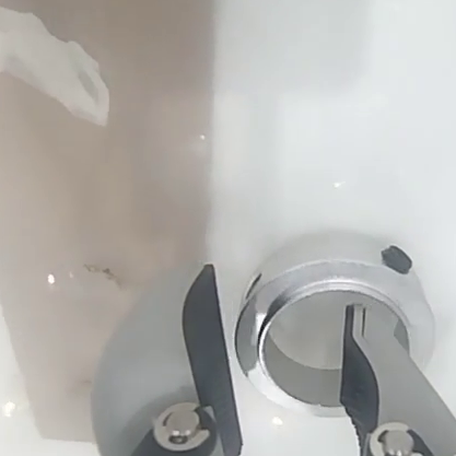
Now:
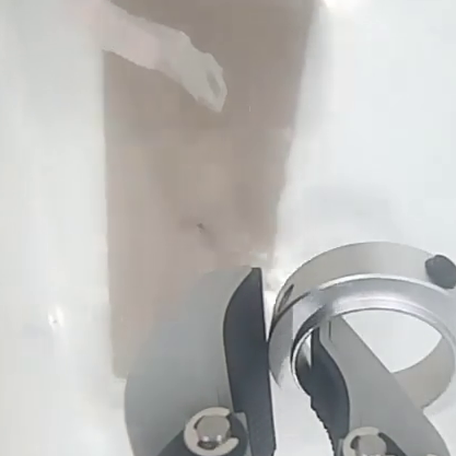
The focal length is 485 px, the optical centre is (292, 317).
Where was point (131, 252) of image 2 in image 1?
[27, 300]
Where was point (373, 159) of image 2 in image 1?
[319, 179]
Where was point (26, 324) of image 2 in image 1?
out of view
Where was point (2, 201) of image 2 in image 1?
out of view
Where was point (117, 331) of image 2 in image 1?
[29, 388]
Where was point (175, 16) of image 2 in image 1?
out of view
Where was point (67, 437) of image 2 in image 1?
out of view
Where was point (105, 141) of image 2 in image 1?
out of view
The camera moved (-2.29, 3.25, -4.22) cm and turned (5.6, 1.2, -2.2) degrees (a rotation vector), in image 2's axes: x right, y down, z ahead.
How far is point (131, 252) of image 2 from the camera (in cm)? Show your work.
Same point in image 1: (27, 300)
Lens distortion: small
Without the rotation = (27, 300) rotated by (-5.6, -1.2, 2.2) degrees = (14, 337)
Shift in x = 14 - 131 = -117 px
Pixels from centre = 14 - 292 = -278 px
Depth = (focal length × move right - pixels from centre × move ahead) / shift = (485 × (-2.29) - (-278) × (-4.22)) / (-117) = (-1110.65 - 1173.16) / (-117) = -2283.81 / (-117) = 19.5 cm
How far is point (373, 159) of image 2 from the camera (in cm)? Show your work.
Same point in image 1: (319, 179)
Lens distortion: small
Without the rotation = (319, 179) rotated by (-5.6, -1.2, 2.2) degrees = (313, 230)
Shift in y = 230 - 159 = 71 px
Pixels from centre = 230 - 317 = -87 px
Depth = (focal length × move down - pixels from centre × move ahead) / shift = (485 × 3.25 - (-87) × (-4.22)) / 71 = (1576.25 - 367.14) / 71 = 1209.11 / 71 = 17.0 cm
